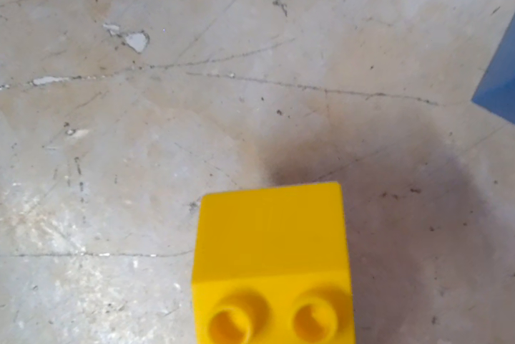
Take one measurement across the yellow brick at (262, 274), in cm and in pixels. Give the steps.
Real size ≈ 3.1 cm
Edge pixels: (191, 281), (349, 267)
Size in the image = √((349 − 191)² + (281 − 267)²) = 159 px
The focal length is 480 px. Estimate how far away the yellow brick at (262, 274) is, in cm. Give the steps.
Depth = focal length × real size / size in the image = 480 × 3.1 / 159 = 9.4 cm
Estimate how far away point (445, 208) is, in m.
0.16
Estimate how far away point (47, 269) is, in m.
0.17
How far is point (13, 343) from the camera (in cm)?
17.1
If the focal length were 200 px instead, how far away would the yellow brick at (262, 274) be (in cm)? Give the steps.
Depth = focal length × real size / size in the image = 200 × 3.1 / 159 = 3.9 cm
